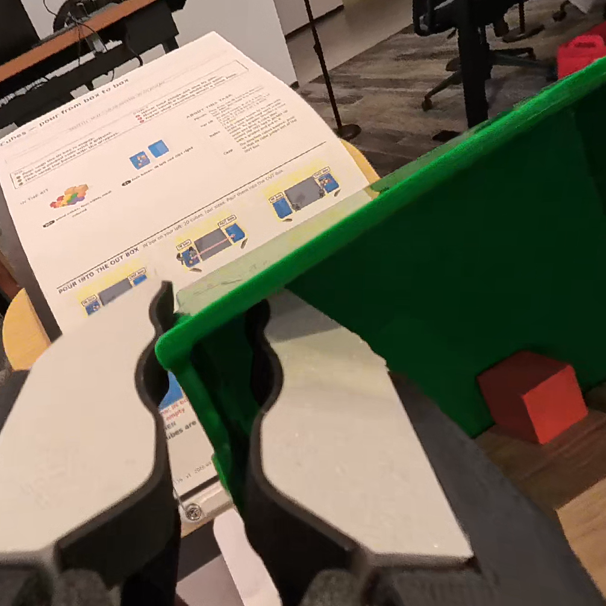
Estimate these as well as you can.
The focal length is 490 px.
Estimate how far from the lens point (23, 206) is. Roughly is fine.
0.41 metres
If I drew a straight line from point (238, 20) to point (567, 35), how long would it be? Roughly is fine.
2.50 metres
Which is farther from the spot the photo was taken from, point (75, 339) or point (238, 20)?
point (238, 20)
What's the depth to point (567, 35)? Roughly is fine.
3.50 metres
Which sits closer to the camera, point (262, 368) or point (187, 590), in this frame?
point (262, 368)
Estimate the camera's range to point (216, 521). Roughly is fine.
0.51 metres
What's the 3D distance point (216, 521) to point (23, 206)? Roughly is fine.
0.38 metres
